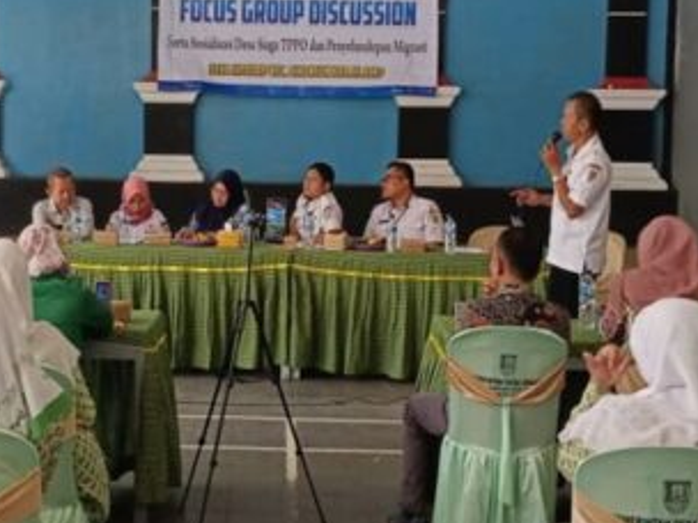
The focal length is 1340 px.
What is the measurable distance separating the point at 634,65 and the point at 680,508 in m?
7.98

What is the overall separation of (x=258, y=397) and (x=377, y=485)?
1701 millimetres

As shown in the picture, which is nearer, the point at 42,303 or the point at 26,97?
the point at 42,303

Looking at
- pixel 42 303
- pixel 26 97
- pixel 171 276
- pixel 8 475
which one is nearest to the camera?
pixel 8 475

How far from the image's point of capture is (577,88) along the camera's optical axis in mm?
10330

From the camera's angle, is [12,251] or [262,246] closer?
[12,251]

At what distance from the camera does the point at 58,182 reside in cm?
735

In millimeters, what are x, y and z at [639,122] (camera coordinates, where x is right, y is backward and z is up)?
(2198, -10344, 1059)

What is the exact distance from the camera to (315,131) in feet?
33.8

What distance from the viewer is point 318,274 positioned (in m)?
7.27

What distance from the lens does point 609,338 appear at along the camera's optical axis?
4696mm

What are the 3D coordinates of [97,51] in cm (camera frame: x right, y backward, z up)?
(-194, -1021, 162)

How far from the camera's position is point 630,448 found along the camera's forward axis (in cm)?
273

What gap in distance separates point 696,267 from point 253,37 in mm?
6491

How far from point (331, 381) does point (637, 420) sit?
14.7 ft

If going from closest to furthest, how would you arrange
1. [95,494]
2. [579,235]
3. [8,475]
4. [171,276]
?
[8,475], [95,494], [579,235], [171,276]

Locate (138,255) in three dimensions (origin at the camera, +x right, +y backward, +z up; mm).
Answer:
(-1107, -6992, 30)

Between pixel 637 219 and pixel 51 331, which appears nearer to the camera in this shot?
pixel 51 331

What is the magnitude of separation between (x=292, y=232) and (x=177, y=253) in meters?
1.02

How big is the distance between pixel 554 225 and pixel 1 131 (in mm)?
5558

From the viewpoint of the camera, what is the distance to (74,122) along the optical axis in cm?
1024

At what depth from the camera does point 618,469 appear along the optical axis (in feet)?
8.98

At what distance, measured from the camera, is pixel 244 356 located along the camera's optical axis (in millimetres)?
7369
